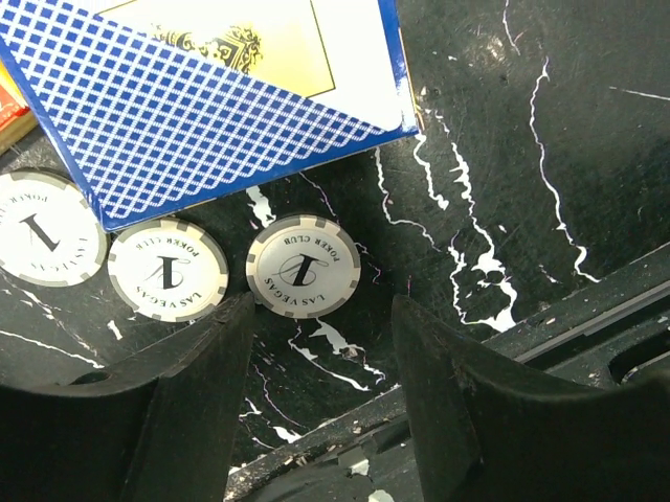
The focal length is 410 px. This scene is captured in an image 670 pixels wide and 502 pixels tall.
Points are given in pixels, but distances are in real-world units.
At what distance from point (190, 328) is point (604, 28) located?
0.477 ft

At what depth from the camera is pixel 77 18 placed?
90 millimetres

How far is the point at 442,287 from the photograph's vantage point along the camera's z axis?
6.10 inches

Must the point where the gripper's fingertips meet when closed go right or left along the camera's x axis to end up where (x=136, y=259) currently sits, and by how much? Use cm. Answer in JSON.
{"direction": "left", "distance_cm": 6.2}

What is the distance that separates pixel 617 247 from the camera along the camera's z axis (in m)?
0.153

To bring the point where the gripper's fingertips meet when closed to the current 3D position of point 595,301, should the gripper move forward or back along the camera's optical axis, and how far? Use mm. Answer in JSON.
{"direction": "forward", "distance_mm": 35}

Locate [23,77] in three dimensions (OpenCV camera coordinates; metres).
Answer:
(-0.071, -0.041, 0.094)

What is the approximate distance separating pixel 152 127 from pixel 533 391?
0.330 feet

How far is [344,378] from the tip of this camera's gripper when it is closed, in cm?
4.1

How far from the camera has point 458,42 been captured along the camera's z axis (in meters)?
0.118

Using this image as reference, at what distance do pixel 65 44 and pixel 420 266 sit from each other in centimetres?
12.2

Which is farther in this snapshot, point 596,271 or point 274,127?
point 596,271

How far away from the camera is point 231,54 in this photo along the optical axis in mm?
96

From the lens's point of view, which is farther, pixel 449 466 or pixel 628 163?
pixel 628 163

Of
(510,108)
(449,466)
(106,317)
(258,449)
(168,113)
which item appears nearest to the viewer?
(449,466)

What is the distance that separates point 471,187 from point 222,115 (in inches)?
3.30

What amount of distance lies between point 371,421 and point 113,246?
13.3 centimetres

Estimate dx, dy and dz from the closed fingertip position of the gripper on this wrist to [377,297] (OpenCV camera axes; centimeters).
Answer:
(2.1, -0.2, 0.5)

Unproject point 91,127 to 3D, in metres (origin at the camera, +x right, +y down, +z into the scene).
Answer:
(-0.058, -0.032, 0.101)

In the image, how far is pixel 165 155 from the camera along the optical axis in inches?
4.14

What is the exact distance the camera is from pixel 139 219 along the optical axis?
0.112 metres

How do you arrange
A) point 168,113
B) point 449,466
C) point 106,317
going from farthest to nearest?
point 106,317 → point 168,113 → point 449,466

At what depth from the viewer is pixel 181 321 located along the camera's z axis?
153 mm

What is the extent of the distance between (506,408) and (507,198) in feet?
0.335

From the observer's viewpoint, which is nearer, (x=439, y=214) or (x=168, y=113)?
(x=168, y=113)

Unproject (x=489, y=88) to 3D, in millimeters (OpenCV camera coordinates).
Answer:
(49, -51, 124)

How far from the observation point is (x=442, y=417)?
0.084m
